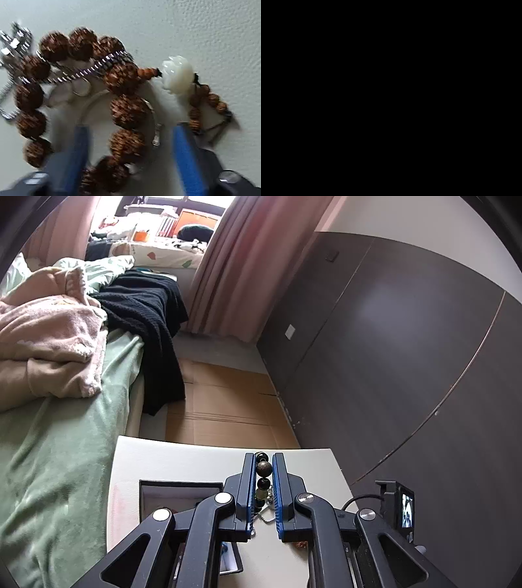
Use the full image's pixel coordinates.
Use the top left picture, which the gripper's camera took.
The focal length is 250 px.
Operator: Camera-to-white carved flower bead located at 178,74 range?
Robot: 4.5 inches
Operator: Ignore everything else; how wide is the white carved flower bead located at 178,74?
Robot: 0.6 inches
